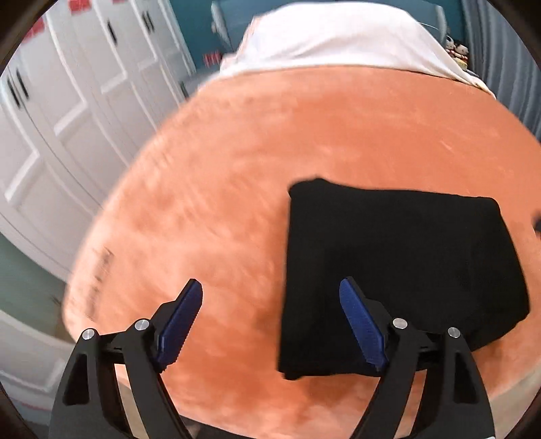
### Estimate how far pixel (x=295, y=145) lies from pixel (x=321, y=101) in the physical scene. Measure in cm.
23.6 cm

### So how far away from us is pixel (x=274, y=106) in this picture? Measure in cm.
53.3 cm

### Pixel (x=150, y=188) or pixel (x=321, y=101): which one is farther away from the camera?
pixel (x=321, y=101)

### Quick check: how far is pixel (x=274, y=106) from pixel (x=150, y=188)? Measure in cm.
40.4 cm

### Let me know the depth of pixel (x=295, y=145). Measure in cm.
39.9 cm

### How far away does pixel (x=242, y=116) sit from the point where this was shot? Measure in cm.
53.2 cm

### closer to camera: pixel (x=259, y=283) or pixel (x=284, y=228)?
pixel (x=259, y=283)

